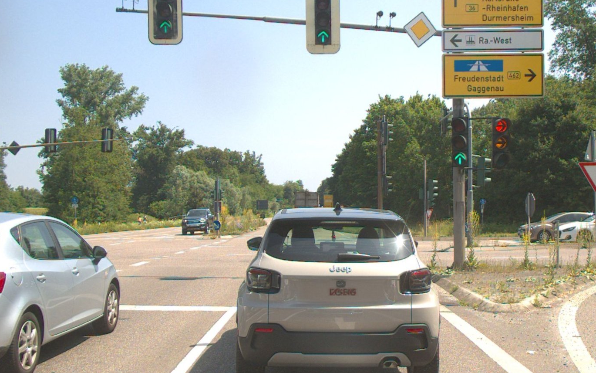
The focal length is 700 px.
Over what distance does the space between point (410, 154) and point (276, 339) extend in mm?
63614

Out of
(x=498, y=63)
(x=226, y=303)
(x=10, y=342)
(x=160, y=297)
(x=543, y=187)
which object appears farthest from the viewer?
(x=543, y=187)

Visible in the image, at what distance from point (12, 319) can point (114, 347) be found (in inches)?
78.0

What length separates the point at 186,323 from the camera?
9.60 meters

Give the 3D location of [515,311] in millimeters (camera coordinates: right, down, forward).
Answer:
(3332, 1826, 10562)

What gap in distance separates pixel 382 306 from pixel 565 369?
8.27ft

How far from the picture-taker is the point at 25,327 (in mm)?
6219

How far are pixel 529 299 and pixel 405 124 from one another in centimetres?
5915

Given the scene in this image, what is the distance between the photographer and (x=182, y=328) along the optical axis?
362 inches

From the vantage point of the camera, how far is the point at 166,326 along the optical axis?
9.36 meters

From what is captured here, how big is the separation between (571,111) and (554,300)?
4702cm

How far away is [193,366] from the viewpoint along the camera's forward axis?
6.92m

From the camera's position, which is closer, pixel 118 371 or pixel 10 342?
pixel 10 342

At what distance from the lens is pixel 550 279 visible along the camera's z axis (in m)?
13.1

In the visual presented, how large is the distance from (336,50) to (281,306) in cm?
1169

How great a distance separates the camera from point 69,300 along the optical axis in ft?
23.4

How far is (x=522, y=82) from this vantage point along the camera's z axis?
1633 centimetres

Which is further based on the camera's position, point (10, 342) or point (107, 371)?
point (107, 371)

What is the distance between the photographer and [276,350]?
5495 millimetres

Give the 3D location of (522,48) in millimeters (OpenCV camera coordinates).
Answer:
(5284, -3104, 16368)

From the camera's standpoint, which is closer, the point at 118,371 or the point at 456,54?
the point at 118,371

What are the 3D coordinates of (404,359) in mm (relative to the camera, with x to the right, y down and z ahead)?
(840, 1303, 5490)

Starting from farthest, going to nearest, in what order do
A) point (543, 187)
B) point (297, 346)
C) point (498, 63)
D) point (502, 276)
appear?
1. point (543, 187)
2. point (498, 63)
3. point (502, 276)
4. point (297, 346)
